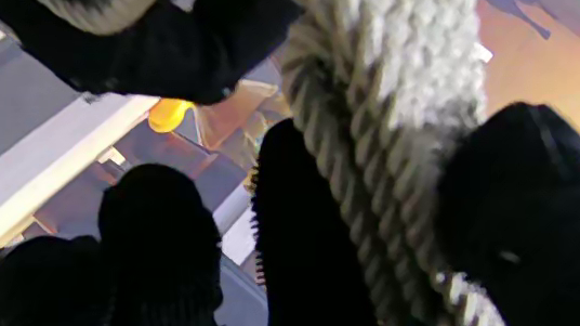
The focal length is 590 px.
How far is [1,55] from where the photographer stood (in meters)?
0.49

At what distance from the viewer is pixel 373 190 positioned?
9.7cm

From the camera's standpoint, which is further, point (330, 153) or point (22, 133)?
point (22, 133)

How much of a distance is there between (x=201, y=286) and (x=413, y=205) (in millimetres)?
37

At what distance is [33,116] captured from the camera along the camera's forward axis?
0.47 metres

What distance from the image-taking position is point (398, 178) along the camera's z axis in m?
0.09

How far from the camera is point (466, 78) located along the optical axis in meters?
0.10

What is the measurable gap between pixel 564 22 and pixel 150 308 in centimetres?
97.7

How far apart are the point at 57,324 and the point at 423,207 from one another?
5.8 cm

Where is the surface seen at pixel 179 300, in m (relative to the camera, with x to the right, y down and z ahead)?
(-0.019, 0.023, 0.098)

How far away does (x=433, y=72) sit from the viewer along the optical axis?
9.2 cm

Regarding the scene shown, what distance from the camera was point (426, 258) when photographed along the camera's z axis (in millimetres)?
95

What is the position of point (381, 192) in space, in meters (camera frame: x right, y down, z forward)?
(0.014, 0.005, 0.096)

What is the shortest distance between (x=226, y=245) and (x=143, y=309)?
15.57 inches

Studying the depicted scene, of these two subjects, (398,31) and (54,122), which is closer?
(398,31)

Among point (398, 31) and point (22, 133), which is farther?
point (22, 133)

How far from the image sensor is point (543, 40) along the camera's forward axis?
0.91m

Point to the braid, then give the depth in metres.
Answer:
(352, 46), 0.089 metres
